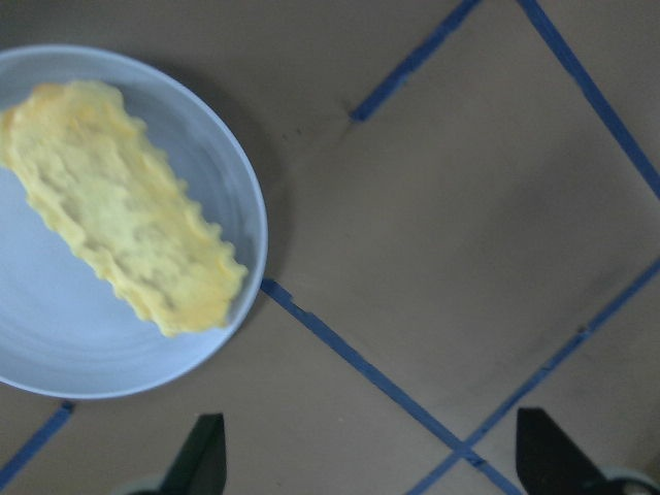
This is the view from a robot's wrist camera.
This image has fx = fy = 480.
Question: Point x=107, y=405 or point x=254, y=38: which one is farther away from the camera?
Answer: point x=107, y=405

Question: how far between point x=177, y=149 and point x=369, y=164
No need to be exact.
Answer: 12 cm

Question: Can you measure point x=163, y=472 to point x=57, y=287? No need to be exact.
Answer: 15 cm

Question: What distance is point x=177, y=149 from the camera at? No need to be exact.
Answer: 28 cm

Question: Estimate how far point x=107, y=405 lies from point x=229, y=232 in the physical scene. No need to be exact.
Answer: 14 cm

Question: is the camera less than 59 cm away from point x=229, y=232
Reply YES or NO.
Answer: YES

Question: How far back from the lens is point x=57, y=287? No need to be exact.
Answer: 29 cm

